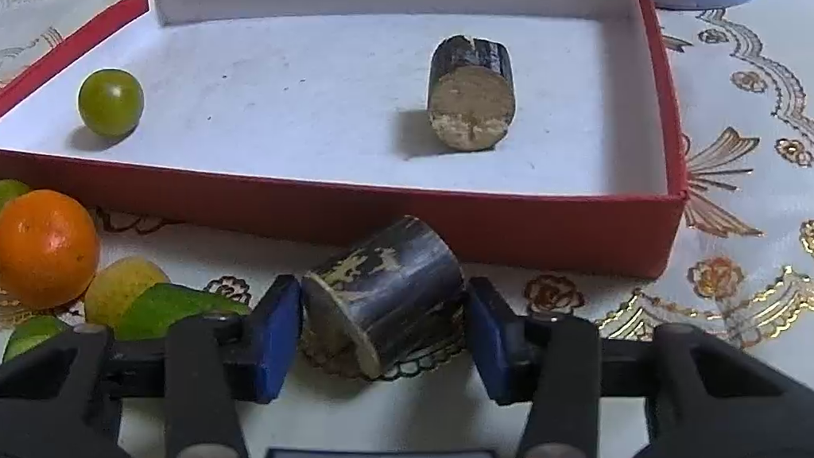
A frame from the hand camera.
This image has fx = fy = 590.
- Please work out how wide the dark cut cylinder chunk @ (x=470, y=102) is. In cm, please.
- 3.2 cm
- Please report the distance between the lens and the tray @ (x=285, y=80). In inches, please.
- 11.8 in
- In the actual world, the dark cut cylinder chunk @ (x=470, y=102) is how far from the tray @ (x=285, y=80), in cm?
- 11.7 cm
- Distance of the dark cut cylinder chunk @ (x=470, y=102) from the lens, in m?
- 0.219 m
